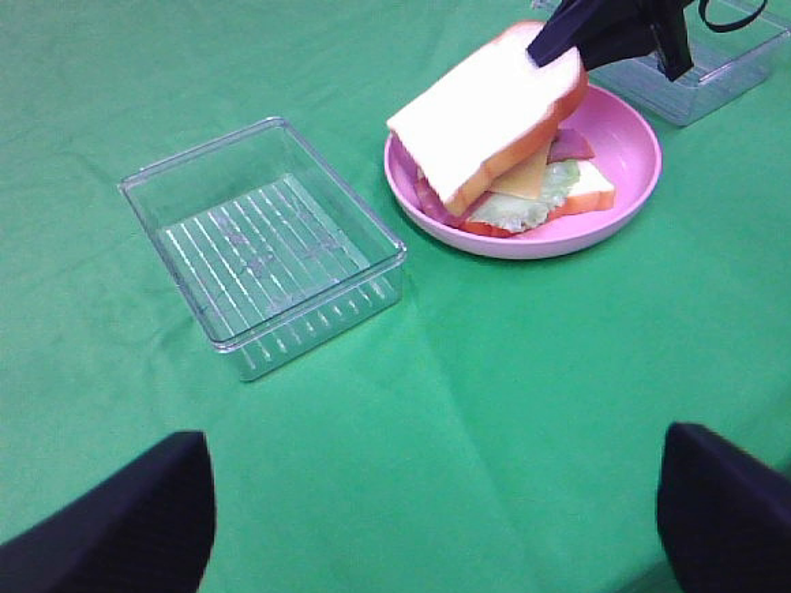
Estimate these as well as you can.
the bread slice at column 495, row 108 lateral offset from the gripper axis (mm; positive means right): 48
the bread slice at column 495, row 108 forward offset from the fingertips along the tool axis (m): 0.374
